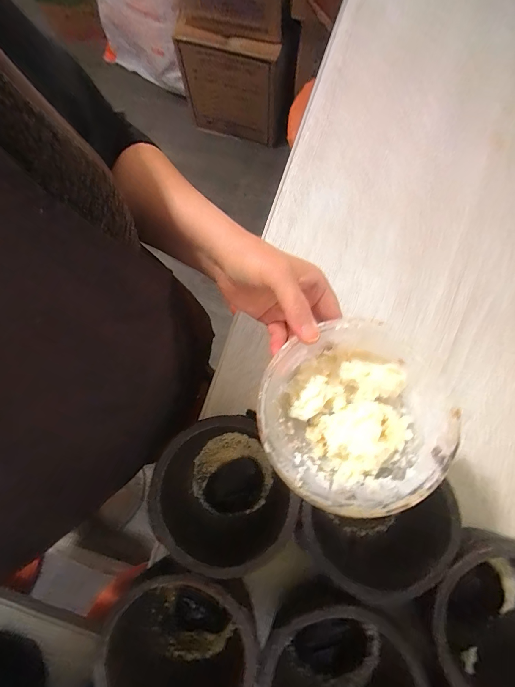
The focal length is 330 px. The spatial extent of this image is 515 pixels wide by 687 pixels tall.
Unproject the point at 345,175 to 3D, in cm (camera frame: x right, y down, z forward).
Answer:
(12.5, -24.0, 46.6)

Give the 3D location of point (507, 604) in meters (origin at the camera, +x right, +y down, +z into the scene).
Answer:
(0.271, 0.284, 0.354)

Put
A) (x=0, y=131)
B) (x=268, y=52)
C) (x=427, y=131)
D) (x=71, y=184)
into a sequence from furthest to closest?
(x=268, y=52) → (x=427, y=131) → (x=71, y=184) → (x=0, y=131)

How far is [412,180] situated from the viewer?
0.459 meters

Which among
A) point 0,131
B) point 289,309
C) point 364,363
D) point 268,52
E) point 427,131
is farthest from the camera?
point 268,52

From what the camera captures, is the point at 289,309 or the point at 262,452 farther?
the point at 262,452

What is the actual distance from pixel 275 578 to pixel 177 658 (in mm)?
131

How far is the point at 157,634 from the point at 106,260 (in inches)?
16.23

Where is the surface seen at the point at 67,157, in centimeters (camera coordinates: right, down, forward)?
(-10.3, -10.1, 17.6)

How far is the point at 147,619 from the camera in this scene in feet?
1.219

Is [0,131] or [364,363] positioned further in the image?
[364,363]

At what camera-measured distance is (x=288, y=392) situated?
297 mm

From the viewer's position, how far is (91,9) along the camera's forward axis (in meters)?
1.299

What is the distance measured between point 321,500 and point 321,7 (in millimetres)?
1186

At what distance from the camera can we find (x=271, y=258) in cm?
26.7

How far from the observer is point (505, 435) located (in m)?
0.403

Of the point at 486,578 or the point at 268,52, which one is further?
the point at 268,52

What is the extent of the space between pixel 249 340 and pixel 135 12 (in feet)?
4.705

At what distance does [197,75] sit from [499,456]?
4.856 ft

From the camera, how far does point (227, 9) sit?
958 millimetres

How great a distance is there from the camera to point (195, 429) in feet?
1.103

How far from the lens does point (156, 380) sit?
0.932 feet

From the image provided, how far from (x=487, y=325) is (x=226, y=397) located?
13.95 inches
